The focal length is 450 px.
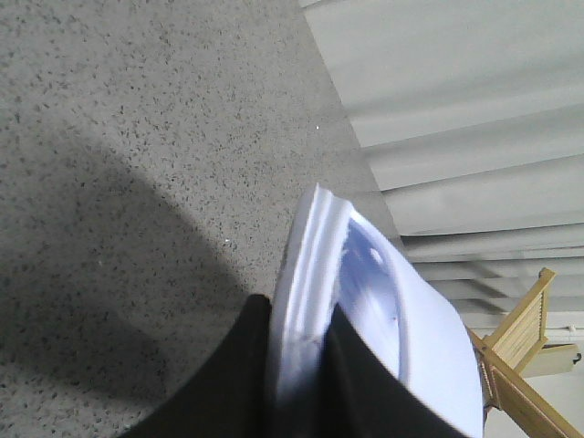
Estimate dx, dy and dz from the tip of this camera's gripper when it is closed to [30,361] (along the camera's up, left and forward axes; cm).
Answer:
(-2.9, 10.0, 5.8)

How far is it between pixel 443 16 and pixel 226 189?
1.083ft

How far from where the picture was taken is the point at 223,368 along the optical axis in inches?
3.08

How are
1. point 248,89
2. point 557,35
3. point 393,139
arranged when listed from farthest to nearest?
point 393,139 → point 557,35 → point 248,89

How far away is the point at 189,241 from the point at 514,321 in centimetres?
81.9

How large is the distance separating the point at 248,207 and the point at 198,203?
0.066 metres

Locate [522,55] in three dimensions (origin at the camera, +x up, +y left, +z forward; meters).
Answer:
(0.177, -0.279, 0.551)

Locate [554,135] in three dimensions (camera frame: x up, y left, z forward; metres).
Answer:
(0.093, -0.371, 0.644)

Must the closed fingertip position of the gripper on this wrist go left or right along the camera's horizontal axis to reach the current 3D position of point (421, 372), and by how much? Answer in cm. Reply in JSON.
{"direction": "right", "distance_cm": 3.5}

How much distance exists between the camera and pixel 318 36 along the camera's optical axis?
21.01 inches

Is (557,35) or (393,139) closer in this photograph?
(557,35)

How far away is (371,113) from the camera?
64.2 cm

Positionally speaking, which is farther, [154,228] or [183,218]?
[183,218]

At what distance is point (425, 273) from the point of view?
111.7 centimetres

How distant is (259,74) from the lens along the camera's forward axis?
0.389 meters

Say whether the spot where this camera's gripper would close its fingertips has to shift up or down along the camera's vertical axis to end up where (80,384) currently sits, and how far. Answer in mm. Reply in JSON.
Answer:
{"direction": "down", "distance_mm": 45}

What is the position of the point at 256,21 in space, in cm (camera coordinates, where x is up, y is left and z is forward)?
(15.6, 3.1, 39.4)

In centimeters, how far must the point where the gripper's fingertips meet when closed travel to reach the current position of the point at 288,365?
3.0

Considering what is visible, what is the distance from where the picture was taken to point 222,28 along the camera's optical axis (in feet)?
1.108

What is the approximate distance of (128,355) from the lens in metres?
0.220

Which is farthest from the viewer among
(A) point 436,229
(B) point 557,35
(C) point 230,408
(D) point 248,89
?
(A) point 436,229

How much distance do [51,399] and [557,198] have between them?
811 mm

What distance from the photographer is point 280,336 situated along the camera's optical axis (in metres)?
0.089

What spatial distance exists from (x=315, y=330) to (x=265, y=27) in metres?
0.368

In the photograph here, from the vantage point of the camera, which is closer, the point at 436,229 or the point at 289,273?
the point at 289,273

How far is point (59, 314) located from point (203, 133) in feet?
0.488

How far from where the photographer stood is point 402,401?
0.232 ft
